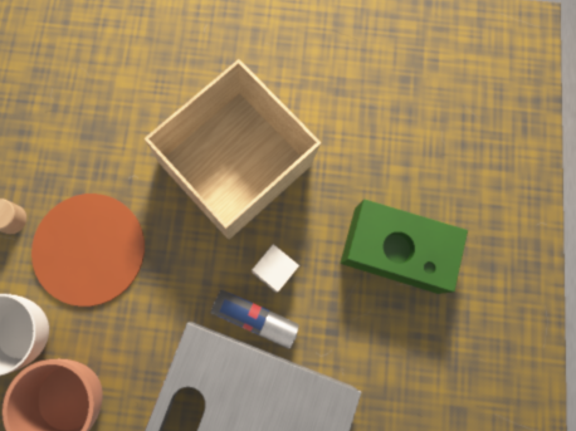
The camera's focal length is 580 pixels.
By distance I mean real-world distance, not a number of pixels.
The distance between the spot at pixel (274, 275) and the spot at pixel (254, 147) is 4.6 inches.
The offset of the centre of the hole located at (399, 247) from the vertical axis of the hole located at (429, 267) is 1.1 inches.
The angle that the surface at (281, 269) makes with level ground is 0 deg.
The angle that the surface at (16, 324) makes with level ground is 0 deg.
